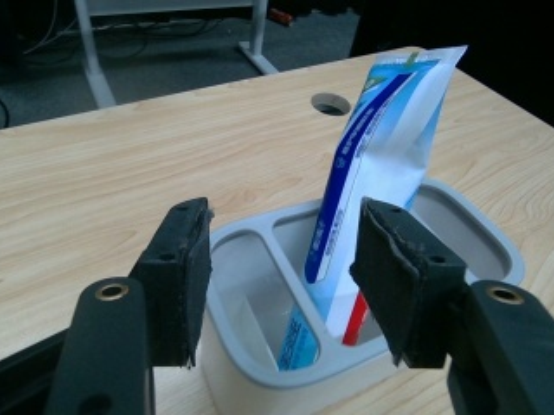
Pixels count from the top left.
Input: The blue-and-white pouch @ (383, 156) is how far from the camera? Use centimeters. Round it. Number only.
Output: 17
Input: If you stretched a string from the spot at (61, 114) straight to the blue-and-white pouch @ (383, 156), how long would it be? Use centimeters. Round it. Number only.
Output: 146
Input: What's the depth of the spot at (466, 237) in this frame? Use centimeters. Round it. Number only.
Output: 21
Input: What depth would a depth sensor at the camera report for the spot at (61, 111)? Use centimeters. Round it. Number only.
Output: 133
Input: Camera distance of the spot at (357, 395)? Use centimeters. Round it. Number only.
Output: 24
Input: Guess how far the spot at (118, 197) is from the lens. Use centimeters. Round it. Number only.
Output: 32
